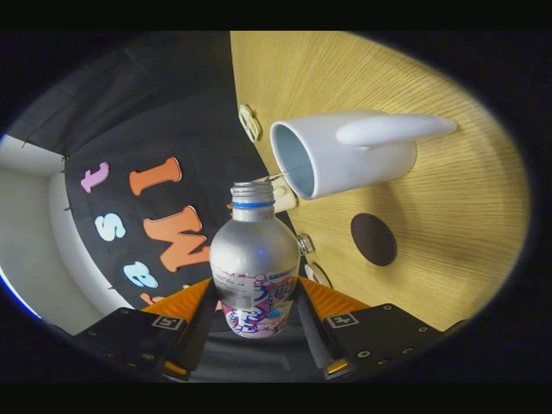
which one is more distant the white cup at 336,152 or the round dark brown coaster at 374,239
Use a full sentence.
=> Of the two, the white cup at 336,152 and the round dark brown coaster at 374,239, the farther is the round dark brown coaster.
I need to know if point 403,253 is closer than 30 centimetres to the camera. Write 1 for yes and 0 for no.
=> 1
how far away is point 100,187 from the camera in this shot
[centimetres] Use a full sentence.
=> The camera sees point 100,187 at a depth of 65.6 centimetres.
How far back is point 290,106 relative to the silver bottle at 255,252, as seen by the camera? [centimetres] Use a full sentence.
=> Relative to the silver bottle at 255,252, point 290,106 is further back by 16.8 centimetres.
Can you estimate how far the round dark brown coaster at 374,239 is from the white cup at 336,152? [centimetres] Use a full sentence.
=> The actual distance between the white cup at 336,152 and the round dark brown coaster at 374,239 is close to 18.5 centimetres.
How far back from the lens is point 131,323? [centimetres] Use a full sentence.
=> Measured from the camera, point 131,323 is 5.1 centimetres away.
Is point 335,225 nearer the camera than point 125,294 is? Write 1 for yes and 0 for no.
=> 1
